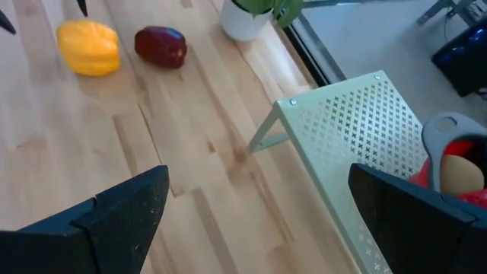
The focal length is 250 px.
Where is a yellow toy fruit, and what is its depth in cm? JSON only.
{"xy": [87, 38], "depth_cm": 35.4}
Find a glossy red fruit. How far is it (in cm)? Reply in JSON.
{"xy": [161, 48], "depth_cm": 39.9}
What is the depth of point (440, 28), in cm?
259.4
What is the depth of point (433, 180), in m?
0.225
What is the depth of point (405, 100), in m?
2.006
